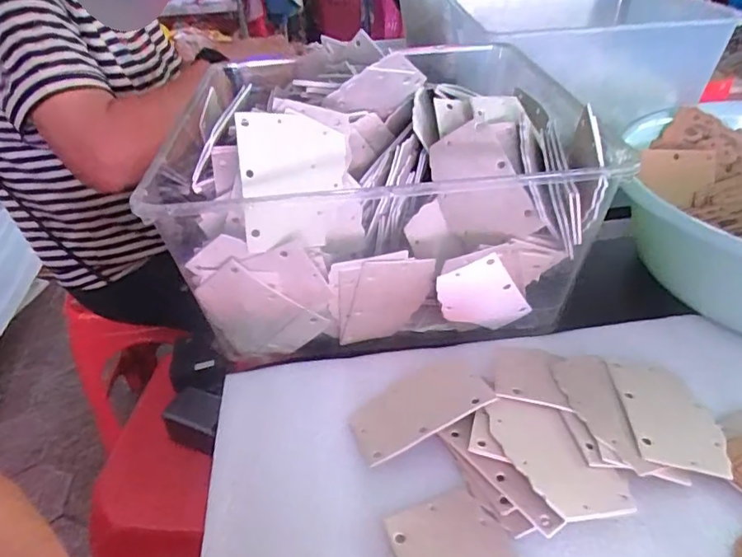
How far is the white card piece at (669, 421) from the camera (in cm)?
32.9
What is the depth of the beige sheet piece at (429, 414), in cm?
34.0
